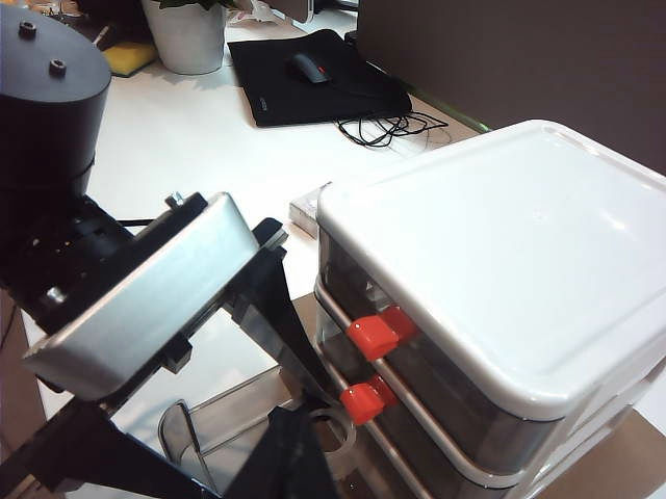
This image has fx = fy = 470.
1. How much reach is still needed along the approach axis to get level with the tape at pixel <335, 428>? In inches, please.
5
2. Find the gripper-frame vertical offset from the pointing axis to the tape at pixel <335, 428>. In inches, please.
6 down
